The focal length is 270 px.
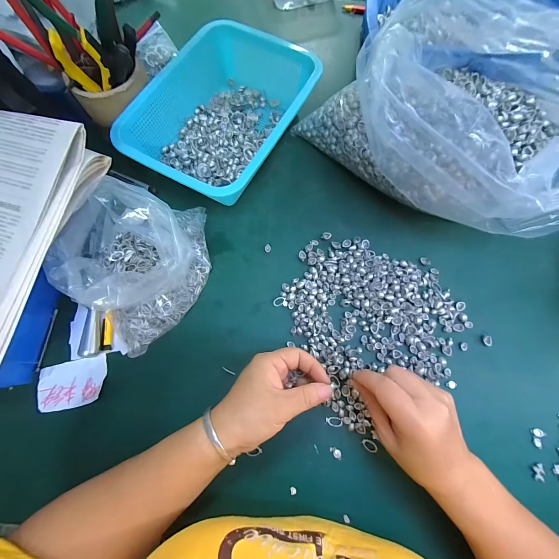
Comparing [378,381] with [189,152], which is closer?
[378,381]

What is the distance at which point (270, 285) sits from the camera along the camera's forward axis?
365 millimetres

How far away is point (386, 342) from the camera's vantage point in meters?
0.335

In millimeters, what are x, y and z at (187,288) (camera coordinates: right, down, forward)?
(-115, 12, 345)

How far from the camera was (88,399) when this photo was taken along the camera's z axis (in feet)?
1.043

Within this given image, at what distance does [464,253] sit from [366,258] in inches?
5.18

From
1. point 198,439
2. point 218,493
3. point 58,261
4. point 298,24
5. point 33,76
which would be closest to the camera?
point 198,439

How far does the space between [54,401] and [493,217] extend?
54.5 cm

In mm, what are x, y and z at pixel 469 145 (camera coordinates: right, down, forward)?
(209, -148, 303)

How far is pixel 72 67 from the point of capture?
308 millimetres

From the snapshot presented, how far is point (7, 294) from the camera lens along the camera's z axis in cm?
24.6

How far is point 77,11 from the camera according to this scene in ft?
1.178

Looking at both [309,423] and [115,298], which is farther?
[309,423]

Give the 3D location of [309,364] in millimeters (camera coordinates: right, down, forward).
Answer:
(29, 84, 271)

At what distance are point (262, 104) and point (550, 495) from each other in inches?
24.21

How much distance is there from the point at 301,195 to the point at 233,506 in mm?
384

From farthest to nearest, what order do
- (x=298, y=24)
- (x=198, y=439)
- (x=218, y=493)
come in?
1. (x=298, y=24)
2. (x=218, y=493)
3. (x=198, y=439)

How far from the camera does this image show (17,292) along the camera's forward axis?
0.248 m

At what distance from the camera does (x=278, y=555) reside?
19.7 centimetres

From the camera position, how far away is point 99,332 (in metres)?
0.333

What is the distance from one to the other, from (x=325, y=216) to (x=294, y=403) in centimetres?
25.6

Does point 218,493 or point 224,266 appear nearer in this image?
point 218,493

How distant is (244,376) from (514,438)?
12.26 inches
